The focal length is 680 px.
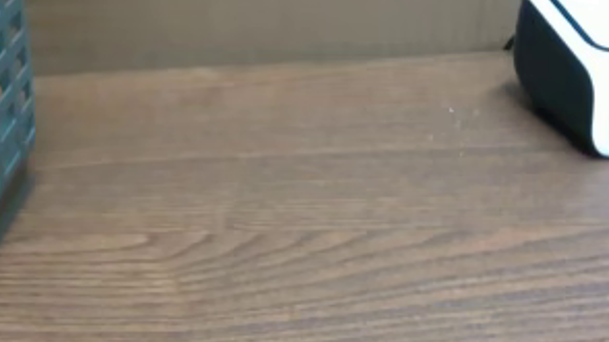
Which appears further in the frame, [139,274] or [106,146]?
[106,146]

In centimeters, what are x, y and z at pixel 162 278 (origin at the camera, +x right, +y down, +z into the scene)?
(-7.9, 6.0, 36.9)

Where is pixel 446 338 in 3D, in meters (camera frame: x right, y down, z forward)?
(0.064, 0.079, 0.337)

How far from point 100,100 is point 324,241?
0.271 meters

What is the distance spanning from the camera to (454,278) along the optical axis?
37.3cm

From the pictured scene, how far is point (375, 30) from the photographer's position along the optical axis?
61.8cm

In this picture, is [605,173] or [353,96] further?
[353,96]

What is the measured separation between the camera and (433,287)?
0.368 meters

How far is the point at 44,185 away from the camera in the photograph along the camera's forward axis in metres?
0.452

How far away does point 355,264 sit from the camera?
38.2cm

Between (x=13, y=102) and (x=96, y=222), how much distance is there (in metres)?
0.092

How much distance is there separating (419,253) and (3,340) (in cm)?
22.8

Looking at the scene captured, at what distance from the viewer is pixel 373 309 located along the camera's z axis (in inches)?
13.87

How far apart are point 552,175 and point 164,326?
0.857 feet

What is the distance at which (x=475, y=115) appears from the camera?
52.4cm

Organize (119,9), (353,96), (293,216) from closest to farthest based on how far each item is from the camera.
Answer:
1. (293,216)
2. (353,96)
3. (119,9)

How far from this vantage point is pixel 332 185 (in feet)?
1.471

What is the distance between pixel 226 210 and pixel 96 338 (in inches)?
4.97

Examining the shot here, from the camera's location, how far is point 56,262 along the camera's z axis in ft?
1.249

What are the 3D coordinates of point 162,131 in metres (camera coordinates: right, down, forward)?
(-0.110, -0.031, 0.514)

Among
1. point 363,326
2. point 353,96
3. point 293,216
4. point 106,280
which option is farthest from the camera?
point 353,96

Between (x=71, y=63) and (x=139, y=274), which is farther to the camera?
(x=71, y=63)

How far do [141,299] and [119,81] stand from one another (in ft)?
0.983
